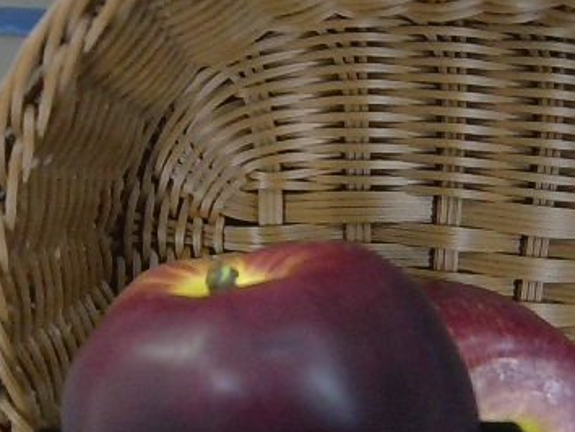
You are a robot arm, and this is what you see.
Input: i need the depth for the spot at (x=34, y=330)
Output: 0.206 m
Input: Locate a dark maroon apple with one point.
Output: (x=270, y=424)
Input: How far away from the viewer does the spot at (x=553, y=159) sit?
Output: 0.263 m
